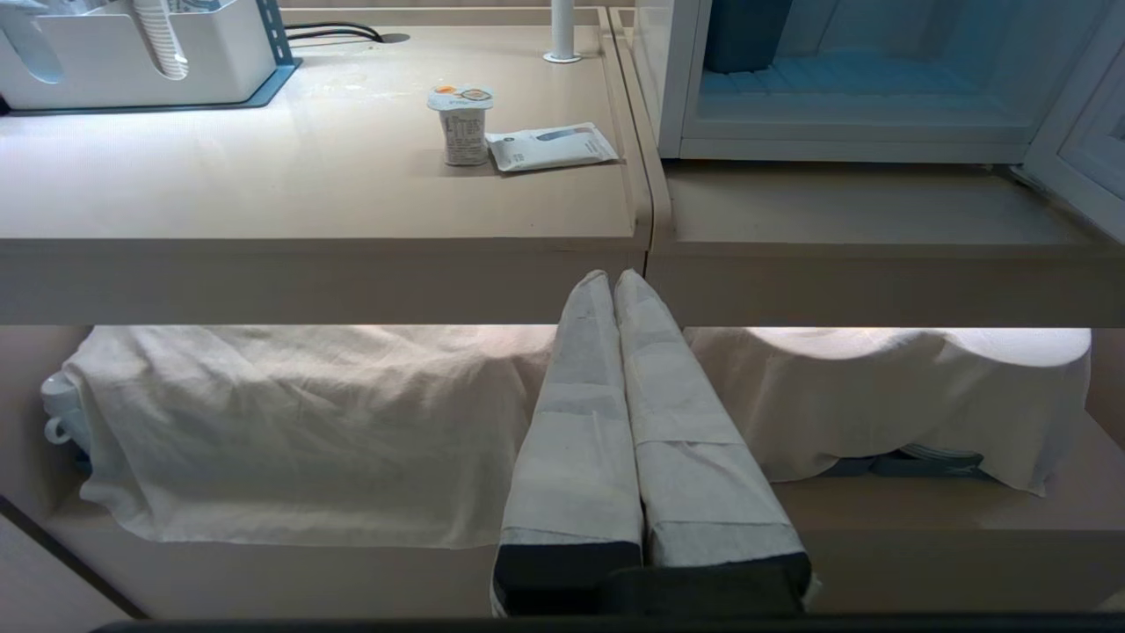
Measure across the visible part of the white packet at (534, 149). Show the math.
Physical size ≈ 12.0 cm
Edges: (493, 154), (608, 141)
Size in pixels = √((608 - 493)² + (154 - 141)²) = 116 px
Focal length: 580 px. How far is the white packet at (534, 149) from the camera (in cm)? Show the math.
Depth = focal length × physical size / size in pixels = 580 × 12.0 / 116 = 60.0 cm
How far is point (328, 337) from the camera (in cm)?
81.5
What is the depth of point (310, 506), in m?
0.823
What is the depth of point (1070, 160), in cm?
48.8
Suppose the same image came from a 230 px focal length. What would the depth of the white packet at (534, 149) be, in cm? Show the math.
Depth = focal length × physical size / size in pixels = 230 × 12.0 / 116 = 23.8 cm
